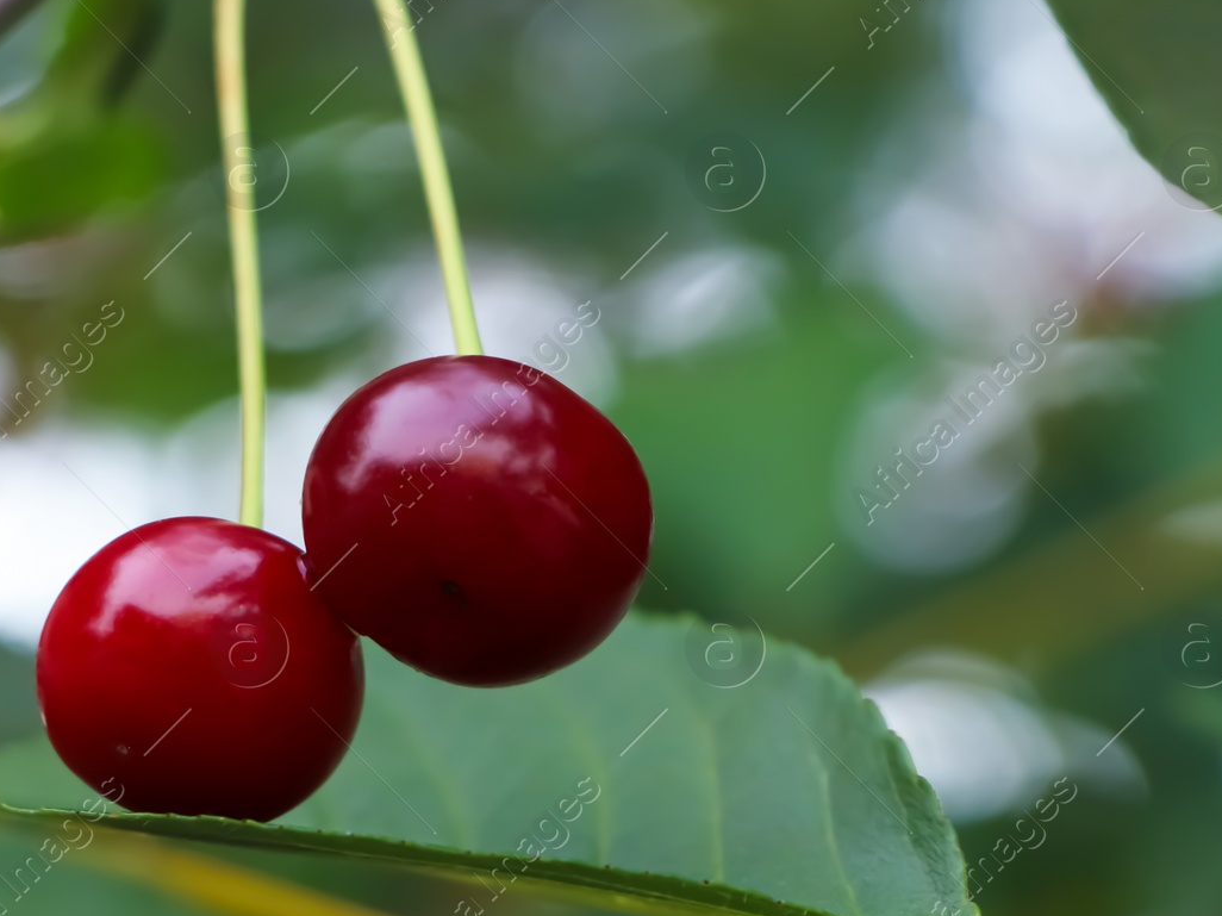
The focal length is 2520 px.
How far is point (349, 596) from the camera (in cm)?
14.8
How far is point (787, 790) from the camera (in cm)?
14.8
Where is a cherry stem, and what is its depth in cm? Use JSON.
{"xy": [238, 150], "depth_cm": 16.0}
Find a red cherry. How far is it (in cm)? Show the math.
Location: (474, 521)
Endpoints: (311, 455), (638, 581)
Size in pixels = sqrt((638 - 311)^2 + (581 - 455)^2) = 350 px
Physical size: about 2.0 cm
Distance = focal length * physical size / size in pixels = 2520 * 2.0 / 350 = 14.4 cm
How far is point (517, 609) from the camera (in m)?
0.14
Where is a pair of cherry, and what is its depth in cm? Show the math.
Location: (387, 562)
Endpoints: (55, 746), (627, 442)
Size in pixels = sqrt((627 - 55)^2 + (746 - 442)^2) = 648 px
Physical size: about 3.7 cm
Distance = focal length * physical size / size in pixels = 2520 * 3.7 / 648 = 14.4 cm
